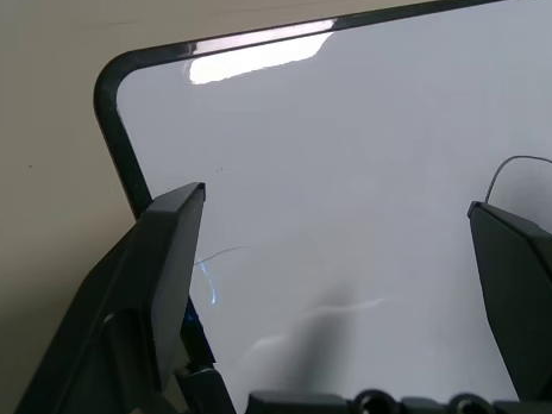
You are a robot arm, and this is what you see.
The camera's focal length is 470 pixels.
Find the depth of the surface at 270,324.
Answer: The camera is 12.4 centimetres from the surface at 270,324.
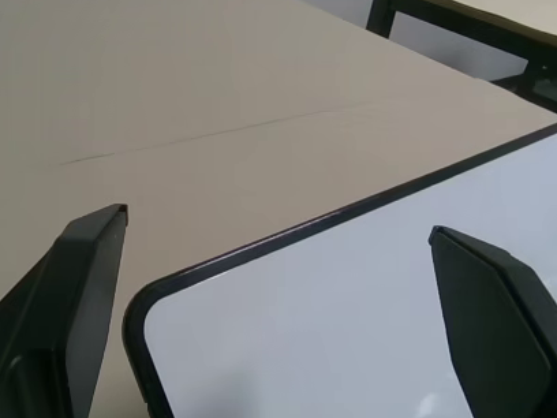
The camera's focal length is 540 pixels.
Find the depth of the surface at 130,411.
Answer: The camera is 24.5 centimetres from the surface at 130,411.
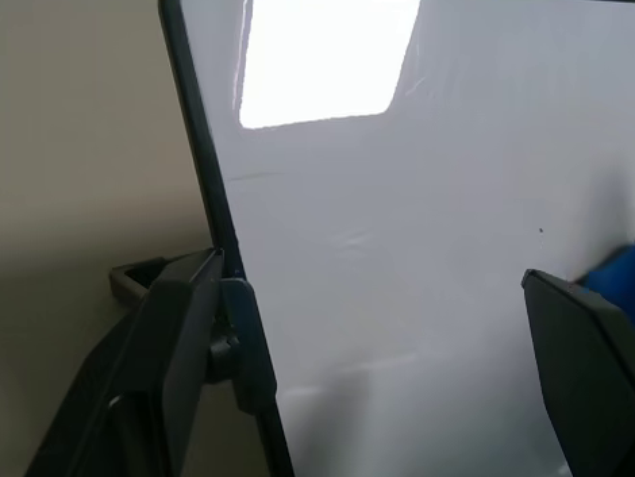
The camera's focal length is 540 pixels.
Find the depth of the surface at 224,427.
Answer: The camera is 19.9 centimetres from the surface at 224,427.
